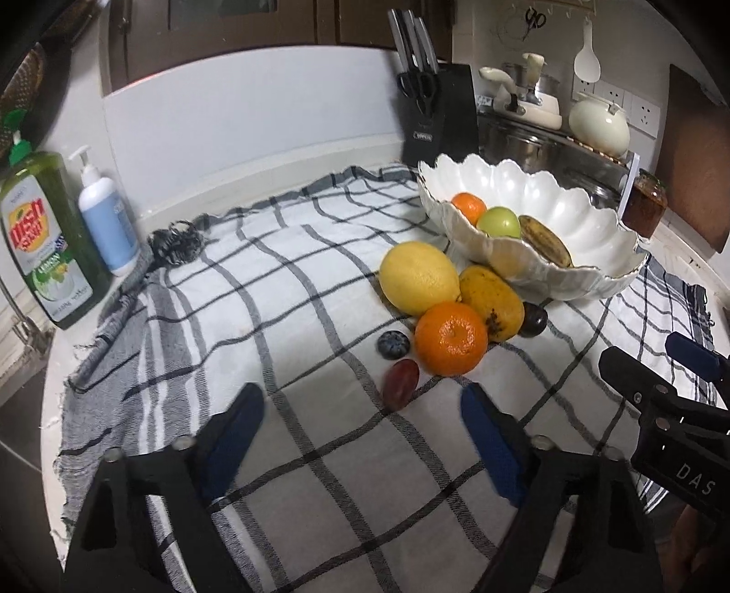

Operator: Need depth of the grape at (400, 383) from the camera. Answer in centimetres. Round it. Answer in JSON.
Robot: {"estimate_cm": 16}
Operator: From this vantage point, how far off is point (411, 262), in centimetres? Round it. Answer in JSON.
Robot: {"estimate_cm": 19}
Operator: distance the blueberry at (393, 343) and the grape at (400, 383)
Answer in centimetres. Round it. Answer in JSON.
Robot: {"estimate_cm": 3}
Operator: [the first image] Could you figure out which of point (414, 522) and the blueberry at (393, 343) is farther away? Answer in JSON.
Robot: {"estimate": "blueberry at (393, 343)"}
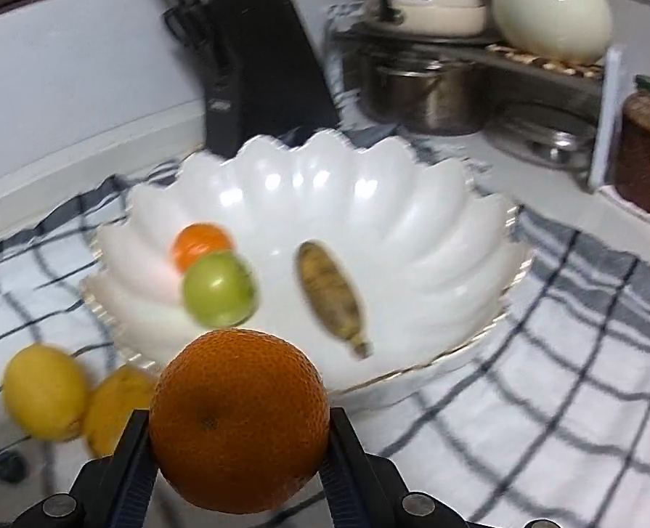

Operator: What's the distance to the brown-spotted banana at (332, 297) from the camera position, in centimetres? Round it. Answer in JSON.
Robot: {"estimate_cm": 28}
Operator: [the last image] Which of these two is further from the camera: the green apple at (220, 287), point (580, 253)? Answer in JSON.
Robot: {"estimate": "point (580, 253)"}
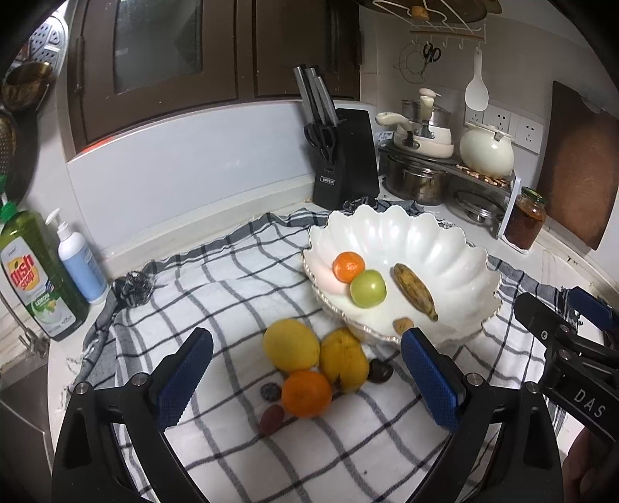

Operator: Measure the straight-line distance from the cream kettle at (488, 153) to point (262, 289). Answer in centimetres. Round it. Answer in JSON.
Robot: {"estimate_cm": 59}
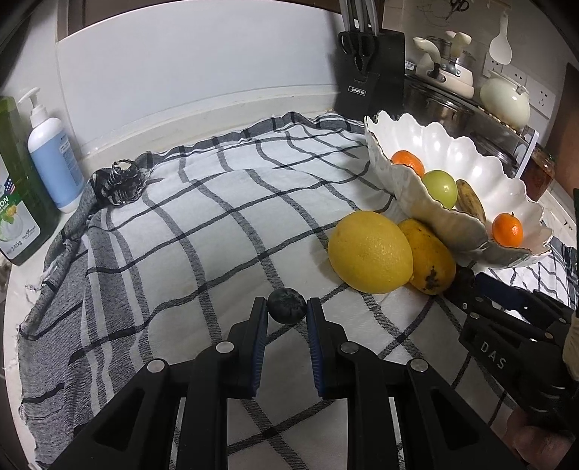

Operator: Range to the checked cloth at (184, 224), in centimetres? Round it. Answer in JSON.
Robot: {"estimate_cm": 20}
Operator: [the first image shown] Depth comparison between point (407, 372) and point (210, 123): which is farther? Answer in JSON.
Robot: {"estimate": "point (210, 123)"}
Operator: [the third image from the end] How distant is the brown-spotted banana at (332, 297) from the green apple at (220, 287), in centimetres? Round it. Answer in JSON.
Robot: {"estimate_cm": 7}
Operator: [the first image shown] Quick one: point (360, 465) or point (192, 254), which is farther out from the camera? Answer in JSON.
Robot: {"estimate": "point (192, 254)"}
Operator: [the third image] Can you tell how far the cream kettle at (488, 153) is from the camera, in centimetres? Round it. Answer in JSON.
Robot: {"estimate_cm": 40}
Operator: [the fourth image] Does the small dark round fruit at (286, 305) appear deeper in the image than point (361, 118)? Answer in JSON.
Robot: {"estimate": false}
